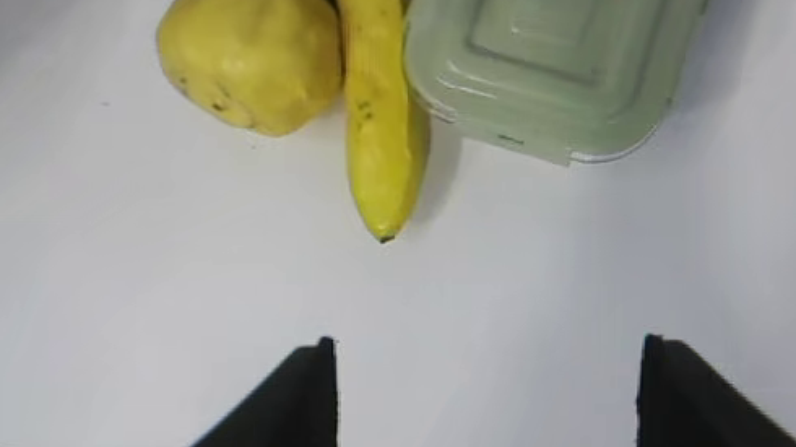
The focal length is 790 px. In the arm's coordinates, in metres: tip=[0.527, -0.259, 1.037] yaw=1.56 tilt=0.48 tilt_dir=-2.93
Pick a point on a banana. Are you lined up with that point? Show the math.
Banana: at (359, 31)
Where the gripper would land: (532, 307)
Offset right in the picture ≈ -0.066 m
Offset up in the picture ≈ 0.113 m
Picture right, in the arm's axes = (cos(yaw), sin(yaw)) = (cos(1.56), sin(1.56)) = (0.011, 1.000)
Picture up, in the arm's axes = (-sin(yaw), cos(yaw)) = (-1.000, 0.011)
Move = offset right × picture right + offset up × picture up = -0.066 × (0.011, 1.000) + 0.113 × (-1.000, 0.011) = (-0.114, -0.065) m
Target = tip + move = (0.527, -0.259) + (-0.114, -0.065) = (0.413, -0.324) m
Length of the move = √((-0.114)² + (-0.065)²) = 0.131 m
Lined up (within 0.02 m)? 0.131 ≥ 0.02, so no
